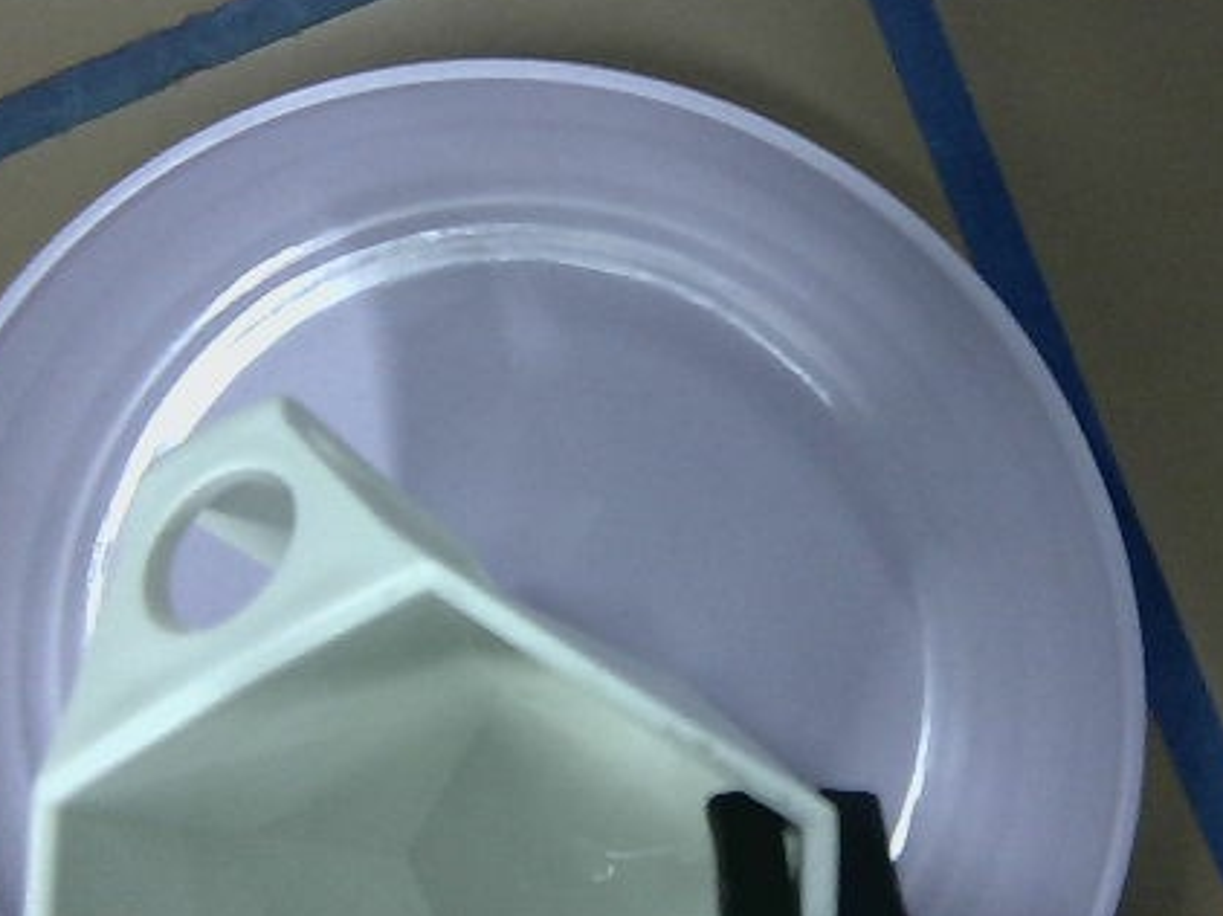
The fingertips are 6.9 centimeters off the tabletop.
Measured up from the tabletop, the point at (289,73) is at 0.0 centimeters.
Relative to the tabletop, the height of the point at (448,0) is 0.0 centimeters.
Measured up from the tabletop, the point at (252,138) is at 2.3 centimeters.
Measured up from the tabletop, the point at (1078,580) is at 2.2 centimeters.
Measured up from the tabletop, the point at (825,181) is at 2.6 centimeters.
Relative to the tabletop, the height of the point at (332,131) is 2.0 centimeters.
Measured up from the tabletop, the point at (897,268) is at 2.2 centimeters.
